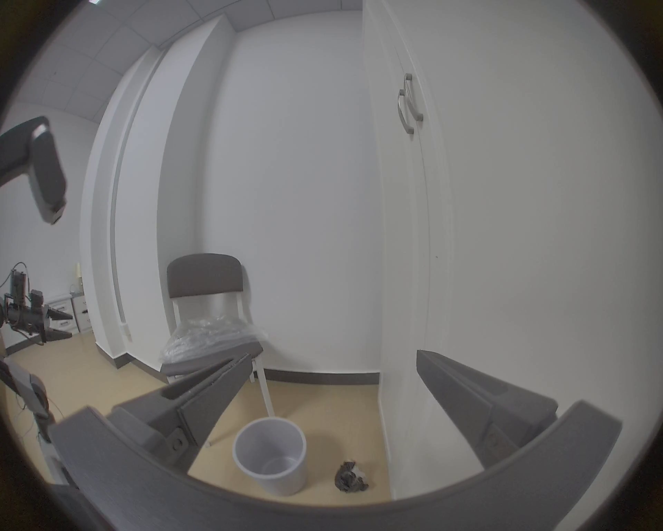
Input: For this image, is the camera closer to pixel (426, 318) or not, when compared with pixel (250, 131)? (yes/no)
Output: yes
Input: Between pixel (441, 370) and pixel (351, 198), which is further from where the shot was taken?
Output: pixel (351, 198)
Input: Along the viewing direction, how far away is pixel (315, 427)?
Output: 0.650 m
Input: what is distance of pixel (169, 222) to the camera
Output: 0.725 m
Input: Give me the range from the camera to pixel (258, 131).
Output: 0.827 m
